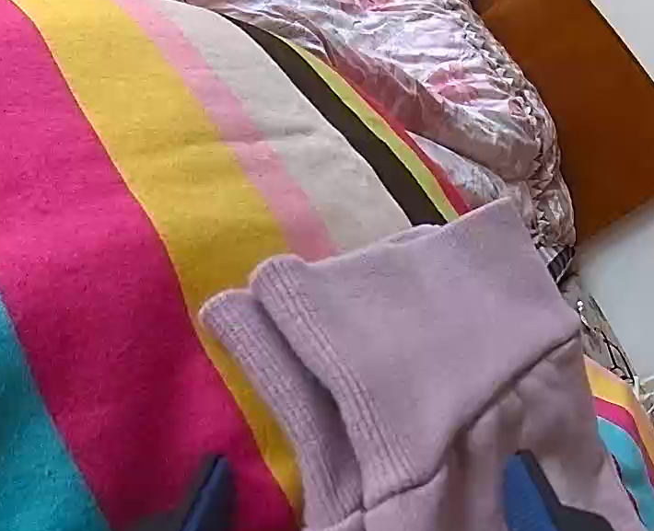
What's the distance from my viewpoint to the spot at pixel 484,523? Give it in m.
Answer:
Approx. 0.143m.
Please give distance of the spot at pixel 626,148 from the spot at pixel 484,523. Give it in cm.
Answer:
Approx. 148.8cm.
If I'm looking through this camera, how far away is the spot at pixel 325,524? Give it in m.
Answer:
Approx. 0.119m.
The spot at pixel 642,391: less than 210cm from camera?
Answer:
Yes.
